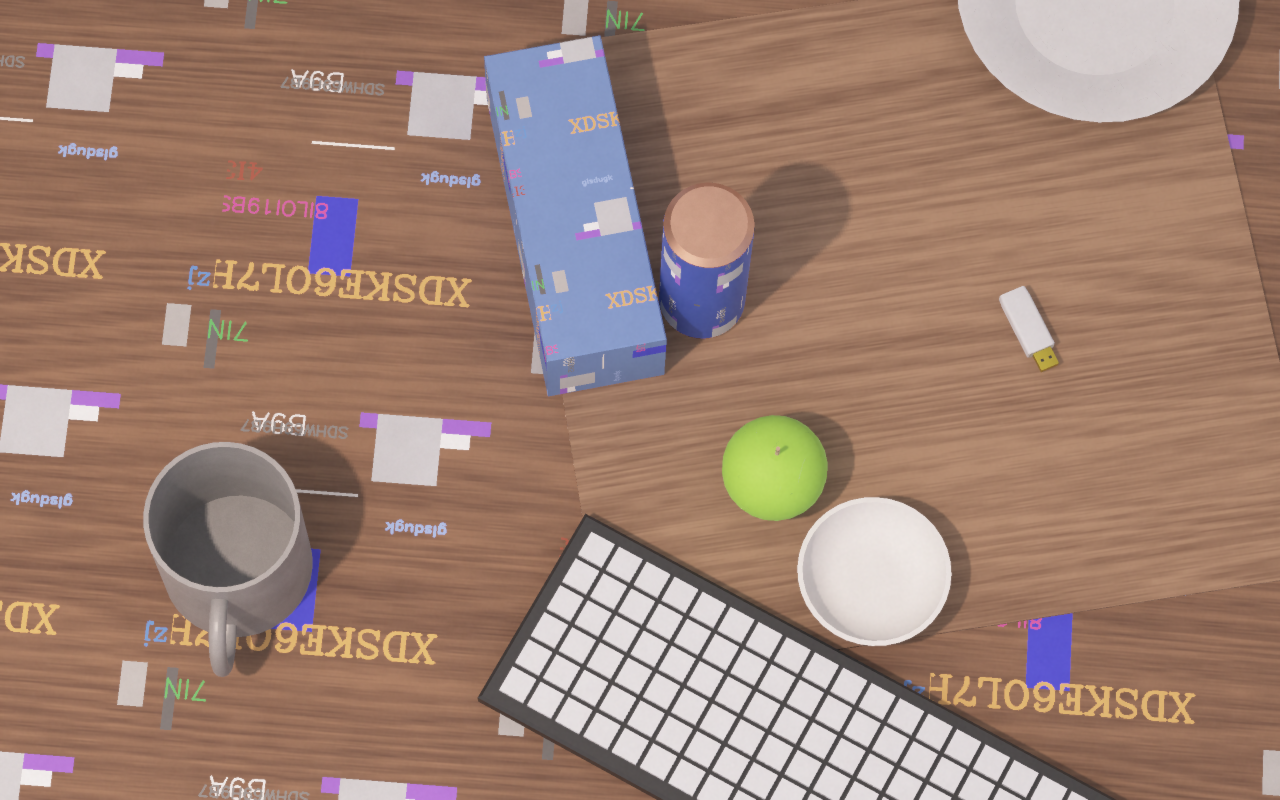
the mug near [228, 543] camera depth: 2.20 metres
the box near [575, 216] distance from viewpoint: 2.20 metres
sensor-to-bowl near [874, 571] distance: 2.20 metres
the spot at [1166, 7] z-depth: 2.31 metres
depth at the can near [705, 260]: 2.12 metres
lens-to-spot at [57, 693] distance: 2.17 metres
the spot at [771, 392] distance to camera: 2.23 metres
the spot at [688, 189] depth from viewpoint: 2.13 metres
